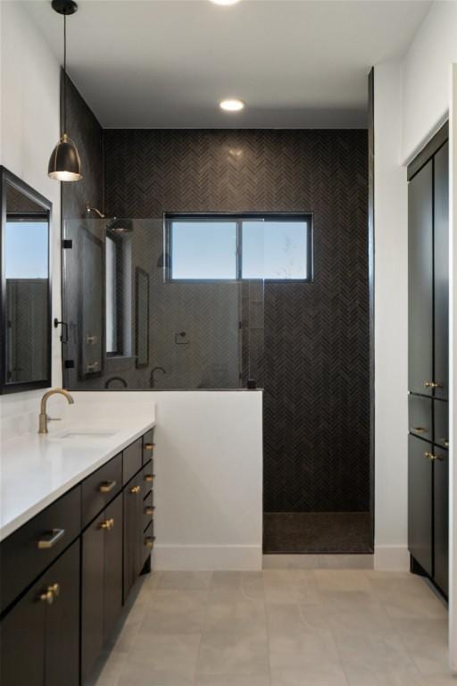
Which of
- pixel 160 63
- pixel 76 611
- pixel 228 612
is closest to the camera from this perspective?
pixel 76 611

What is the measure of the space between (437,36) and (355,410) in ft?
8.31

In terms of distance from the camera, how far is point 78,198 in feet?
12.4

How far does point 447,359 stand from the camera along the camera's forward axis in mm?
2770

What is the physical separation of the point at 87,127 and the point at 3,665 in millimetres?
3472

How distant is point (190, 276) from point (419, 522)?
1.81 meters

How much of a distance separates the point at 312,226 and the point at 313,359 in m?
0.97

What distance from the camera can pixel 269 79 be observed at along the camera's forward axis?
146 inches

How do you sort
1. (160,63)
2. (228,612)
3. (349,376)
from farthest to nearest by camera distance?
(349,376), (160,63), (228,612)

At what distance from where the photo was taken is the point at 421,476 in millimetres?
3199

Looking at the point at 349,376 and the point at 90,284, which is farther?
the point at 349,376

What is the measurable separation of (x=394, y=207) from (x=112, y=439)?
2.03 metres

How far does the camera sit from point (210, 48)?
131 inches

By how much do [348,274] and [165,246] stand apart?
157cm

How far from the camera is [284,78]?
3.68 meters

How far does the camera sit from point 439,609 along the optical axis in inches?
116

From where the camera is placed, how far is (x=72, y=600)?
190cm

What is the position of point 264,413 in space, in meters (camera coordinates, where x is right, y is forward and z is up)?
(0.26, 4.55, -0.51)

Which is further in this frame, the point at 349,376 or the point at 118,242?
the point at 349,376

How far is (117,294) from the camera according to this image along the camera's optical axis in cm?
360

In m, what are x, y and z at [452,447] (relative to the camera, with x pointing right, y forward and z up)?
(0.85, 2.38, -0.39)

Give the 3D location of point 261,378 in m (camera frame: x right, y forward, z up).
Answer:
(0.19, 3.62, -0.20)

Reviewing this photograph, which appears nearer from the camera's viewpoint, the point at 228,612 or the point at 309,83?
the point at 228,612
